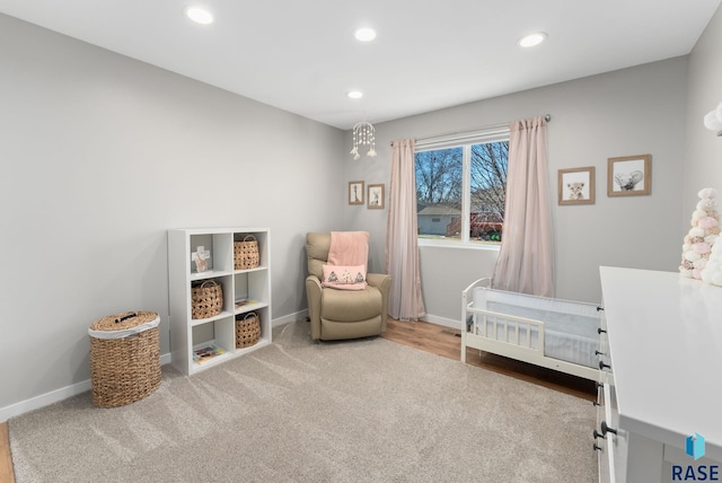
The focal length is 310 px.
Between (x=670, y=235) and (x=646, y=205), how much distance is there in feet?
0.89

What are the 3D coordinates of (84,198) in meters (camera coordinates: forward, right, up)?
(2.23, -1.97, 0.31)

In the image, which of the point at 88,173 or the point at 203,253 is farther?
the point at 203,253

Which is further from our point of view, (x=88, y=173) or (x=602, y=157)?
(x=602, y=157)

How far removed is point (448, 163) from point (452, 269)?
126 centimetres

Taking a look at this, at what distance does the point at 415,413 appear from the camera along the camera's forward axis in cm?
203

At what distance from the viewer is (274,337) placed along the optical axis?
10.7ft

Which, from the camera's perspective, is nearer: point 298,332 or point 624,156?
point 624,156

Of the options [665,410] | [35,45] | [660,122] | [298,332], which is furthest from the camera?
[298,332]

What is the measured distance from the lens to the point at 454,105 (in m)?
3.43

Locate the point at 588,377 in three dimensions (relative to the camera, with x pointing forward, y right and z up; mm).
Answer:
(2158, 1571, -940)

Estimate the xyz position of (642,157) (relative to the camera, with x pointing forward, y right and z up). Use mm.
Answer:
(2486, 2241, 669)

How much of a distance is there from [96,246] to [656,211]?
4281 millimetres

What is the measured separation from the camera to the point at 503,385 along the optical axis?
2.37 metres

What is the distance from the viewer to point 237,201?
320 centimetres

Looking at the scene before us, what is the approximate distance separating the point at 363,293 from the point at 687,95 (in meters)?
3.01

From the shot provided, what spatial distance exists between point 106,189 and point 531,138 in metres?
3.61

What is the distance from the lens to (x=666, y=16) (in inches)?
74.0

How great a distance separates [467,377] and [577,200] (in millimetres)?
1821

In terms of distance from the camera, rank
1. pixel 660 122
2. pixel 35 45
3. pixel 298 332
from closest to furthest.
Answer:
pixel 35 45
pixel 660 122
pixel 298 332

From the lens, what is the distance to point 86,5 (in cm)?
182

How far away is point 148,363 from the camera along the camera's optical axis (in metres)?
2.23

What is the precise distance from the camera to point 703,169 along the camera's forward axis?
1995mm
